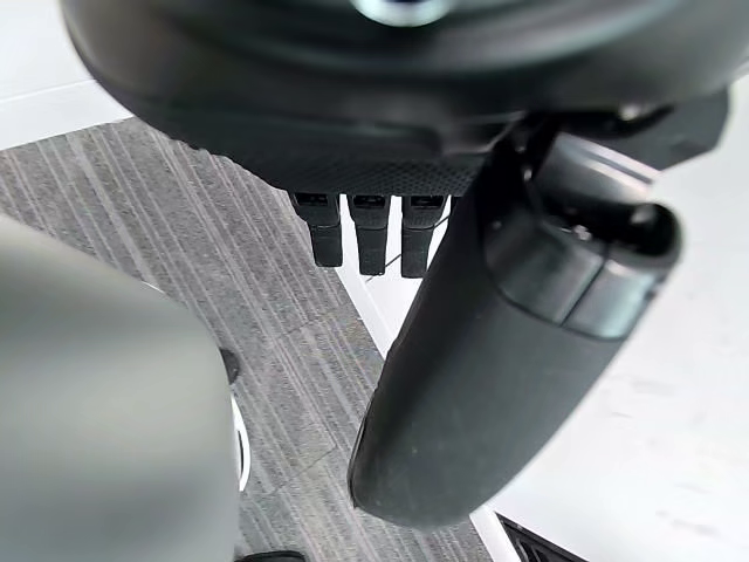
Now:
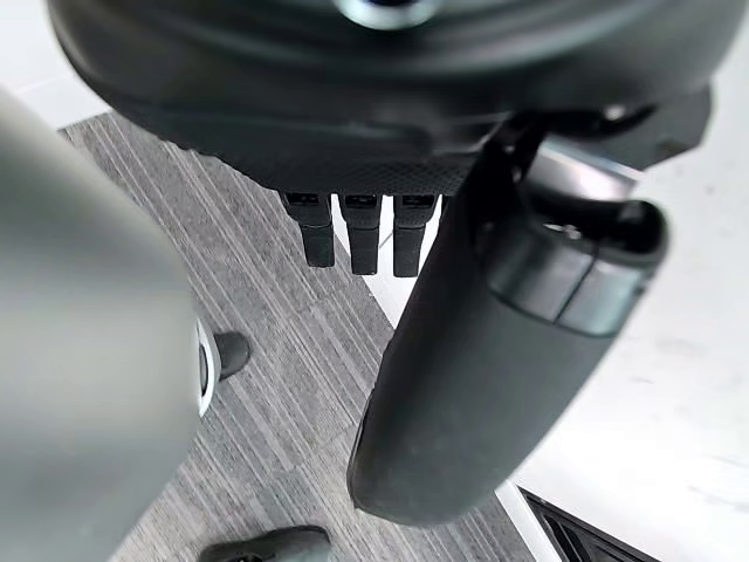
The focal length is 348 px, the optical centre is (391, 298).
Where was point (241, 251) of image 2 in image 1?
[235, 269]
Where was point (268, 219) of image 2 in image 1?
[264, 239]
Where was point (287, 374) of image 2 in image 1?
[273, 394]
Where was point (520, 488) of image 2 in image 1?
[498, 515]
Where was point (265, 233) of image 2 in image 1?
[260, 253]
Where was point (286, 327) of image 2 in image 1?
[275, 346]
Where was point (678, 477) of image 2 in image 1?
[648, 502]
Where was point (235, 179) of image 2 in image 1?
[234, 198]
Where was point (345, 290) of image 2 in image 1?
[335, 313]
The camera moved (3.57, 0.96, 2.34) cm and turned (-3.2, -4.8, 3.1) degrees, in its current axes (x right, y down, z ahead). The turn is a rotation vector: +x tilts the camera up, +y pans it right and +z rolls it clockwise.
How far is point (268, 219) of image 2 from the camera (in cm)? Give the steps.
Match in image 1: (264, 239)
Lens distortion: small
With the camera's turn undone = (264, 239) rotated by (3.2, 4.8, -3.1) degrees = (292, 227)
Parallax in x = 292 - 268 = 24 px
Pixels from centre = 292 - 391 = -99 px
Depth = (focal length × move right - pixels from centre × move ahead) / parallax = (348 × 3.57 - (-99) × 2.34) / 24 = (1242.36 - (-231.66)) / 24 = 1474.02 / 24 = 61.4 cm
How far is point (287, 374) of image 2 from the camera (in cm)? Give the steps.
Match in image 1: (273, 394)
Lens distortion: small
With the camera's turn undone = (273, 394) rotated by (3.2, 4.8, -3.1) degrees = (311, 377)
Parallax in x = 311 - 287 = 24 px
Pixels from centre = 311 - 391 = -80 px
Depth = (focal length × move right - pixels from centre × move ahead) / parallax = (348 × 3.57 - (-80) × 2.34) / 24 = (1242.36 - (-187.2)) / 24 = 1429.56 / 24 = 59.6 cm
